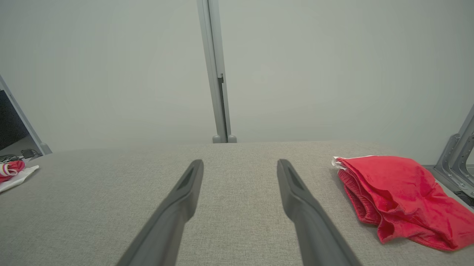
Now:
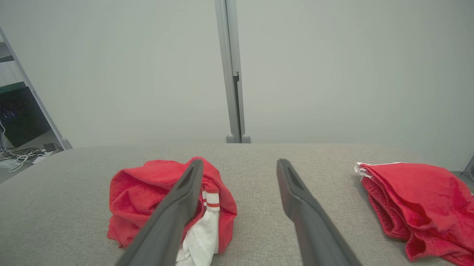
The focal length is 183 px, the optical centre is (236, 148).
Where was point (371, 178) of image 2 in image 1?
[346, 170]
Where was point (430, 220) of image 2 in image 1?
[397, 204]
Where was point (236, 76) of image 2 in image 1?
[220, 78]
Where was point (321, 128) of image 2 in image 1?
[303, 127]
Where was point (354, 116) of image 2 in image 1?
[334, 115]
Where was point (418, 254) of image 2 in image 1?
[388, 236]
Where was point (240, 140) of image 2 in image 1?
[226, 140]
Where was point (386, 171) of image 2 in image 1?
[359, 163]
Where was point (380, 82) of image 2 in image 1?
[356, 83]
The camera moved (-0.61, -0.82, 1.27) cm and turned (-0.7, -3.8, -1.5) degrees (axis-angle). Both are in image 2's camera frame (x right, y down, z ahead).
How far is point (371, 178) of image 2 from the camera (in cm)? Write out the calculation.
In image 1: (346, 170)
Lens distortion: small
With the camera's turn undone = (346, 170) rotated by (0.7, 3.8, 1.5) degrees = (362, 172)
Disparity in x = 362 - 371 = -9 px, too small to triangulate
Estimated depth ~ 26.6 cm
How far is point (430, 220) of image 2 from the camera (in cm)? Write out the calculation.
In image 1: (397, 204)
Lens distortion: too large to triangulate
Estimated depth ~ 18.7 cm
